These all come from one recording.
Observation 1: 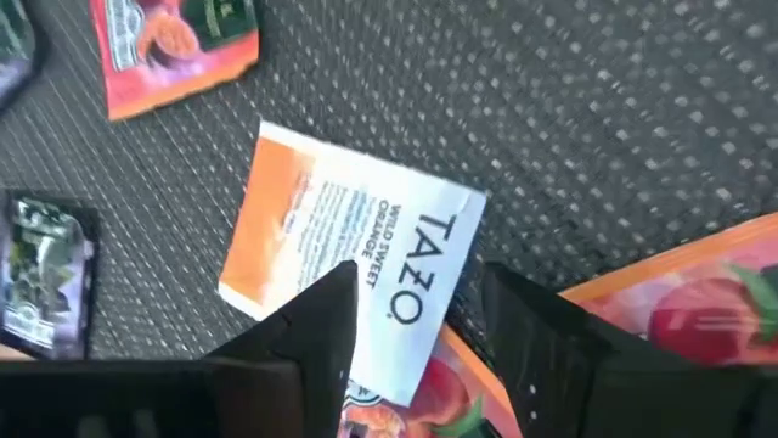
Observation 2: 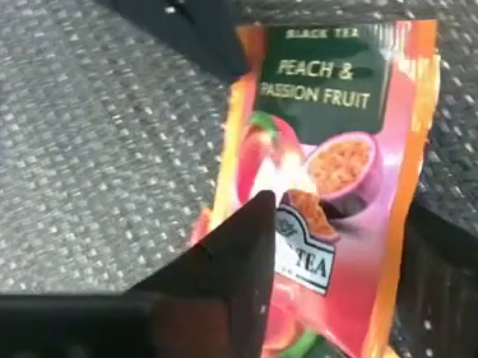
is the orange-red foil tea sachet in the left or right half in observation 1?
left
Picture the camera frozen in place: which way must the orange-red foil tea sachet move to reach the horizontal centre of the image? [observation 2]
left
